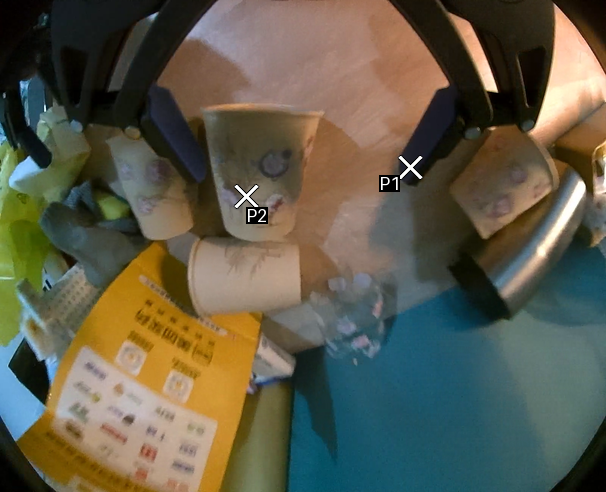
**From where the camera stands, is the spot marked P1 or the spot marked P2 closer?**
The spot marked P1 is nearer the lens.

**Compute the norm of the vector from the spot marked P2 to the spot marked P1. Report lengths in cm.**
8.8 cm

